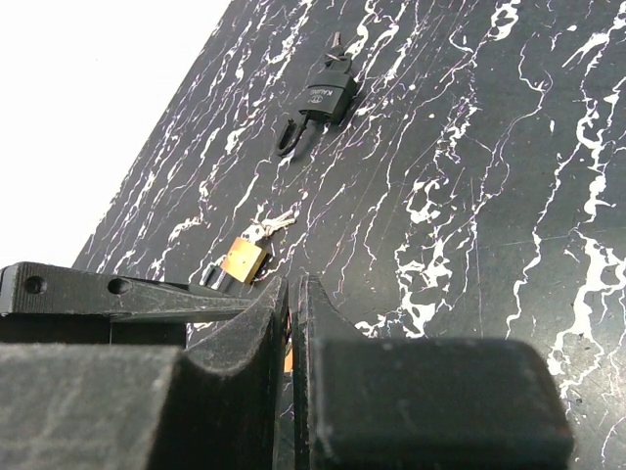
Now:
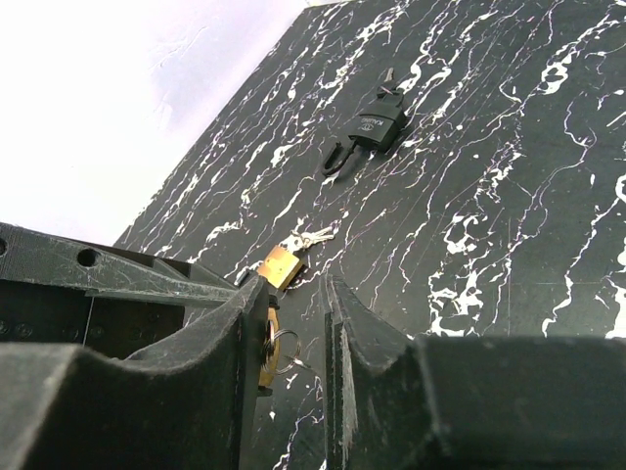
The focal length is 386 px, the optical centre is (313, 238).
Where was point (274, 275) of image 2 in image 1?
[237, 269]
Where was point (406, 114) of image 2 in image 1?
[356, 79]
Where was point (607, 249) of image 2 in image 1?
[573, 198]
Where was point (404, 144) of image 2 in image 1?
[357, 112]
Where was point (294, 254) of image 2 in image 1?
[257, 243]
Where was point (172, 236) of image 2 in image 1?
[135, 240]
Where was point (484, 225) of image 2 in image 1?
[446, 189]
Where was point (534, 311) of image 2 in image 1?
[504, 274]
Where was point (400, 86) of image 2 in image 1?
[348, 51]
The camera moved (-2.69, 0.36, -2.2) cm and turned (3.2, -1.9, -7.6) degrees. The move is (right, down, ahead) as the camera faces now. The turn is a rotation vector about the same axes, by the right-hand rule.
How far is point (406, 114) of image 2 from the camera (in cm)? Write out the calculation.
In image 1: (356, 79)
Lens distortion: small
Corrected for the turn = (356, 79) rotated by (-3.2, 1.9, 7.6) degrees = (387, 111)
Shift in x = 387 - 406 = -19 px
Pixels from centre = 387 - 313 = 74 px
Depth = (focal length × move right - pixels from centre × move ahead) / shift = (386 × (-2.69) - 74 × (-2.2)) / (-19) = (-1038.34 - (-162.8)) / (-19) = -875.54 / (-19) = 46.1 cm
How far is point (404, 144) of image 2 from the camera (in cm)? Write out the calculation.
In image 1: (357, 112)
Lens distortion: small
Corrected for the turn = (357, 112) rotated by (-3.2, 1.9, 7.6) degrees = (384, 142)
Shift in x = 384 - 404 = -20 px
Pixels from centre = 384 - 313 = 71 px
Depth = (focal length × move right - pixels from centre × move ahead) / shift = (386 × (-2.69) - 71 × (-2.2)) / (-20) = (-1038.34 - (-156.2)) / (-20) = -882.14 / (-20) = 44.1 cm
